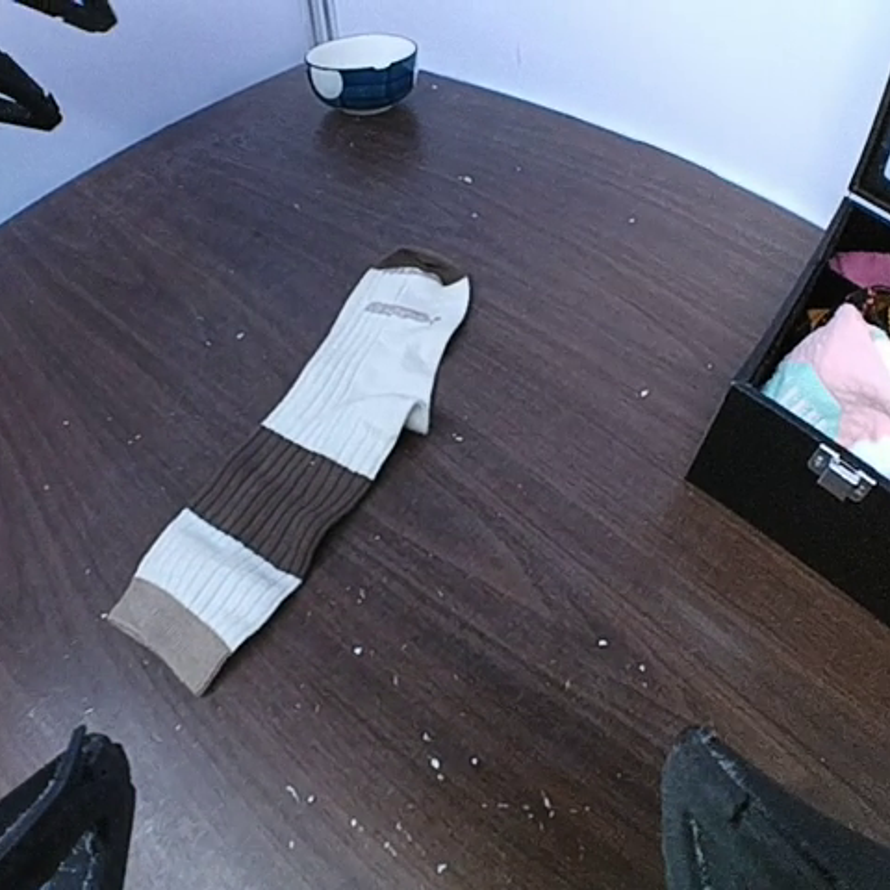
lateral correction for the black box at (772, 468)	right
the black box at (772, 468) ahead of fingertips along the tool axis (centimeters)	16
the pale whitish cuff at (364, 388) lateral side relative to the gripper	left
